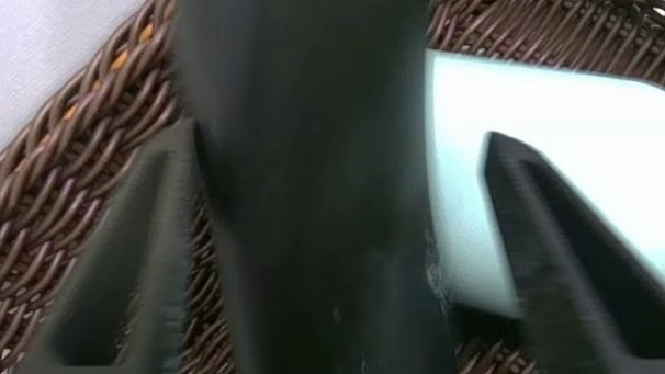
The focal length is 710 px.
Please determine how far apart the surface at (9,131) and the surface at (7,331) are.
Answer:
They're about 6.2 cm apart.
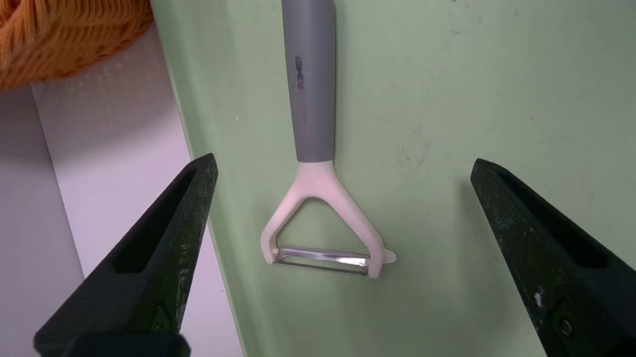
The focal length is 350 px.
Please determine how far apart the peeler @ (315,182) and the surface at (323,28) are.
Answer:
They're about 6.8 cm apart.
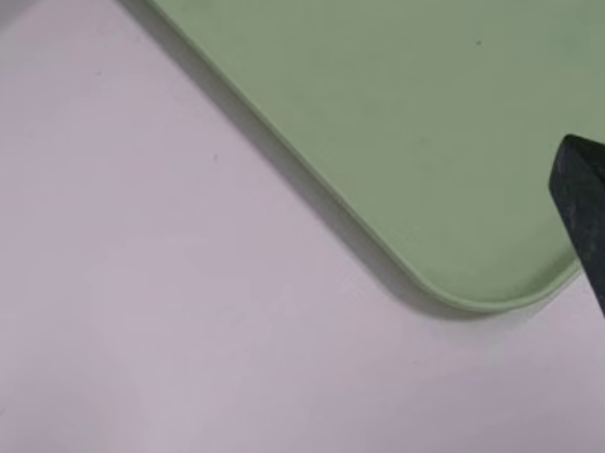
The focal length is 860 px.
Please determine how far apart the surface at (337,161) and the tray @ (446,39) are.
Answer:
They're about 6.8 cm apart.
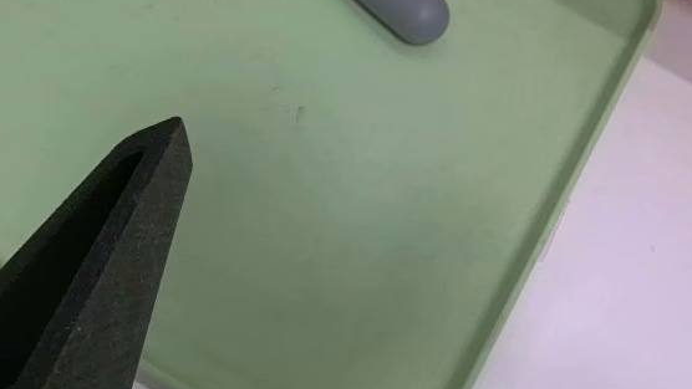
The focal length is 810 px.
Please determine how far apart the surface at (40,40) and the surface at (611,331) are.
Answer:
They're about 24.9 cm apart.
